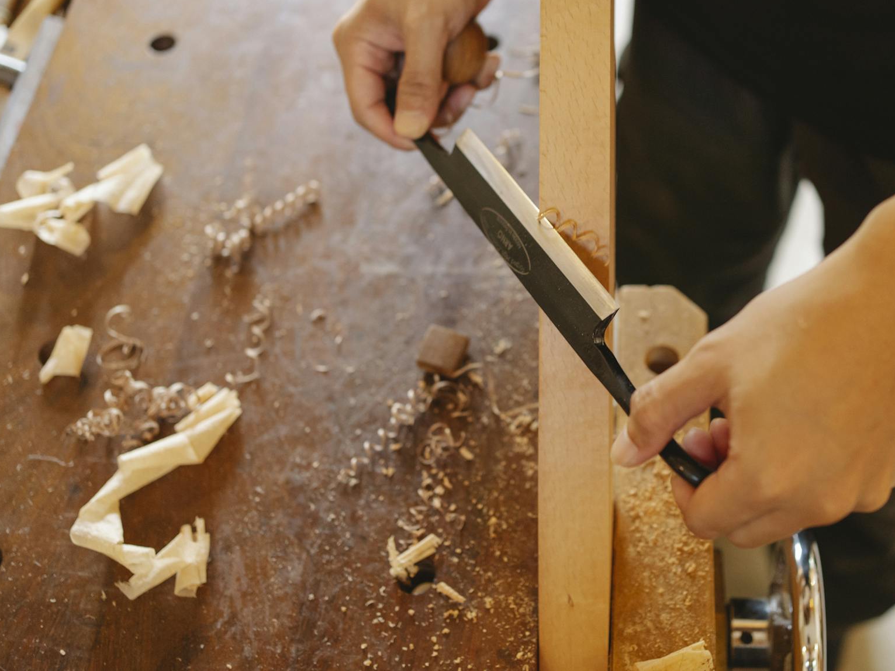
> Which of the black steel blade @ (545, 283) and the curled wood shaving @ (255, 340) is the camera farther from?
curled wood shaving
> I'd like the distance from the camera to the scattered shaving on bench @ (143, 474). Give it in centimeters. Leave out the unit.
58.1
